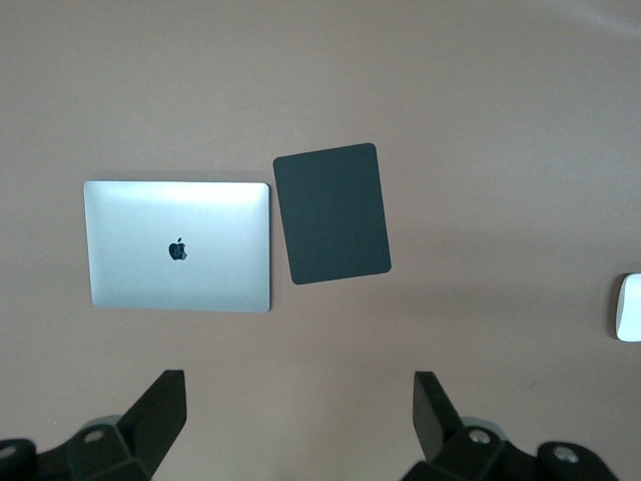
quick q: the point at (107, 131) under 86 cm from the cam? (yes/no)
Yes
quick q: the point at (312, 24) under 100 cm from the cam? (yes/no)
Yes
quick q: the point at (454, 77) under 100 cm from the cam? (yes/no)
Yes
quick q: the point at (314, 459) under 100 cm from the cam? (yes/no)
Yes
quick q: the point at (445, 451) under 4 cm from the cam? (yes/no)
No
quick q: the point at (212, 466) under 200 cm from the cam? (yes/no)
Yes
